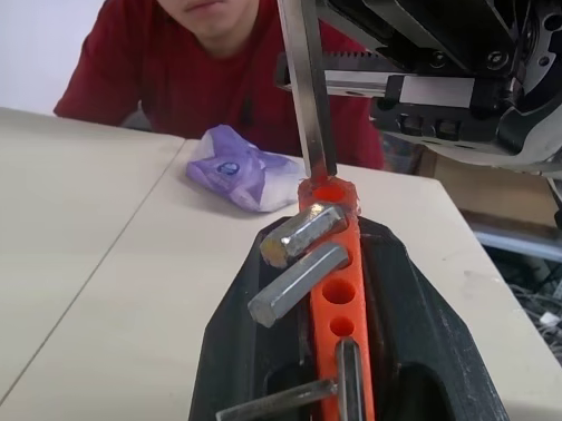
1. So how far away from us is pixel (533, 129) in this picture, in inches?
Depth: 5.0 in.
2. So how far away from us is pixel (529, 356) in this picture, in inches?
Depth: 14.5 in.
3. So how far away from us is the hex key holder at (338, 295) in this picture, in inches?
Depth: 2.7 in.
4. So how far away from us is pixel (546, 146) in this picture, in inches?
Depth: 5.3 in.
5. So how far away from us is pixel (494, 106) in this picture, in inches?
Depth: 4.5 in.
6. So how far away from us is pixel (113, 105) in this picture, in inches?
Depth: 28.7 in.
